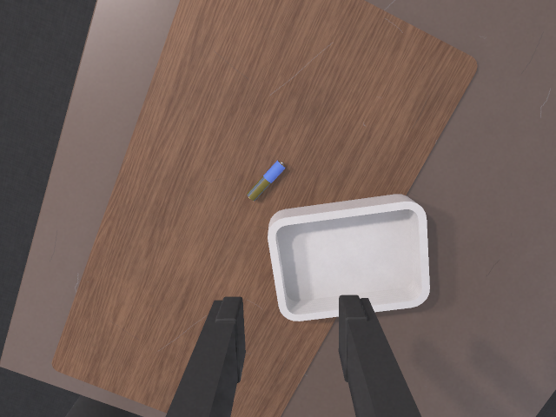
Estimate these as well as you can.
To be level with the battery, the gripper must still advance 0.215m.
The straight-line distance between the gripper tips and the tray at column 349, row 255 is 0.241m.
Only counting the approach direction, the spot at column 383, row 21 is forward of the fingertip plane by 0.222m.
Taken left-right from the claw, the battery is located 0.022m left.
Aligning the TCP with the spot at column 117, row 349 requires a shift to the left.
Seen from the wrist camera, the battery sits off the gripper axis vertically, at 0.022m up.
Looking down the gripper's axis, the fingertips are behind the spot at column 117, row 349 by 0.230m.
